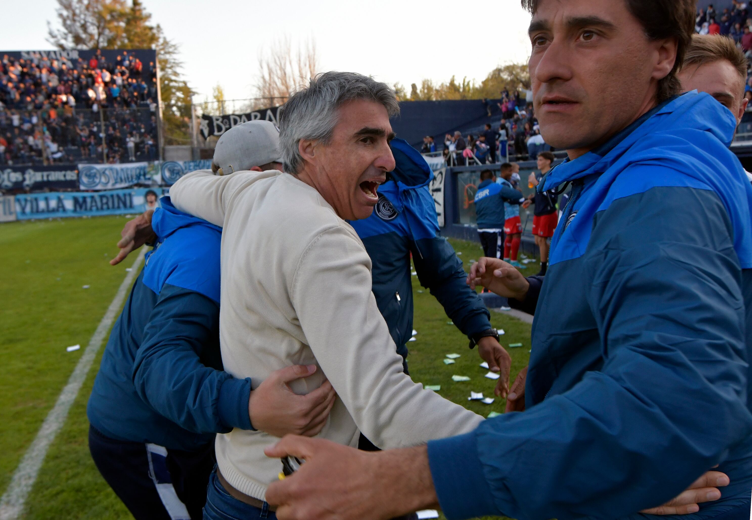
Q: How far away from the viewer does the jacket zipper at column 565, row 217 sit? No need to be exact.
A: 4 ft
Q: How far away from the viewer does the gray baseball cap at column 247, row 147 sit? No need to be exact.
A: 7 ft
Q: How far away from the viewer does the cream sweater at column 305, row 319 sit? No need to be exact.
A: 4 ft
Q: How far away from the viewer does point column 330, row 307 sit? No need to be exact.
A: 4 ft
